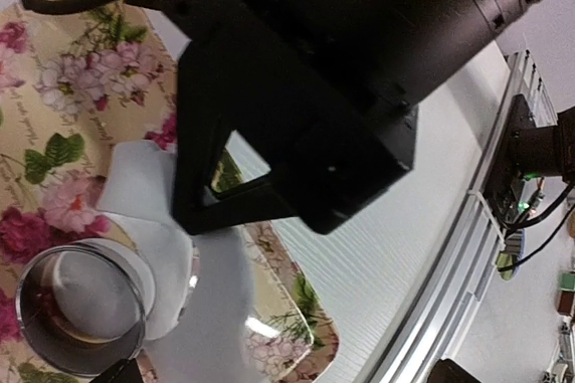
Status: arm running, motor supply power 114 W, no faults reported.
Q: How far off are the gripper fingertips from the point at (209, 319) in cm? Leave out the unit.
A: 10.3
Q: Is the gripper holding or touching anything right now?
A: Its tip overlaps a smooth white object in the view, but it isn't clear whether it is actually gripping or touching it.
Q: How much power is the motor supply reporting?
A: 114 W
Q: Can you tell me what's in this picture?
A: A black robot gripper reaches over a flower-patterned surface with a clear round container and some smooth white items on it, next to a metal rail and some dark equipment.
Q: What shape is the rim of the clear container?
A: Round
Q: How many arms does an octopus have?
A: Eight
